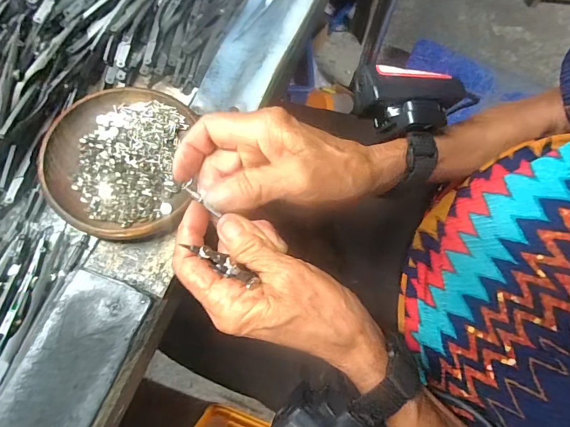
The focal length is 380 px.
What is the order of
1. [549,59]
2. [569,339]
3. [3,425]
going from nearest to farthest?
[569,339]
[3,425]
[549,59]

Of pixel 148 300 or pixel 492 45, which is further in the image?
pixel 492 45

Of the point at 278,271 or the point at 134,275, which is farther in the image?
the point at 134,275

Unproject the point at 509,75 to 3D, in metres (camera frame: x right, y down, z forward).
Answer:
(0.598, -0.367, 0.988)

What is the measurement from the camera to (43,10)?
27.6 centimetres

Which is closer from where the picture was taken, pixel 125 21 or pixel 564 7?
pixel 125 21

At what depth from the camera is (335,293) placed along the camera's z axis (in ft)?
0.654

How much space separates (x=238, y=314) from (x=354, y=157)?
0.111m

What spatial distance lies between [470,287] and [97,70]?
33.7 cm

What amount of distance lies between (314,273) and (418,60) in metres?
1.013

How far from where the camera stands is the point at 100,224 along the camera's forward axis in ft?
0.851

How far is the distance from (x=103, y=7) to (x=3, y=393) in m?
0.271

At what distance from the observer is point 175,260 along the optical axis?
206 millimetres

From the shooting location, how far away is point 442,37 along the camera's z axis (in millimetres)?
1186

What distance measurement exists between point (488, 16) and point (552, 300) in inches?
51.64

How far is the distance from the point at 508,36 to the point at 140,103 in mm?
1317

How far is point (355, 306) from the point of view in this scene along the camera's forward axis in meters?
0.204

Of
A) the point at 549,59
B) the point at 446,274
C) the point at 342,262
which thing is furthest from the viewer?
the point at 549,59

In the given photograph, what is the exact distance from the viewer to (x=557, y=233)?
21.3 centimetres

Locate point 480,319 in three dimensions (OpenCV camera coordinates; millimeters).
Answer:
(135, 73, 256)

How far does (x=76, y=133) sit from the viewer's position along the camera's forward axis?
0.928 ft

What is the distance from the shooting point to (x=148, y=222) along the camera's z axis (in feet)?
0.863

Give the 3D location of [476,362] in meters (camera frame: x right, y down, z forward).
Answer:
(0.124, 0.097, 0.242)
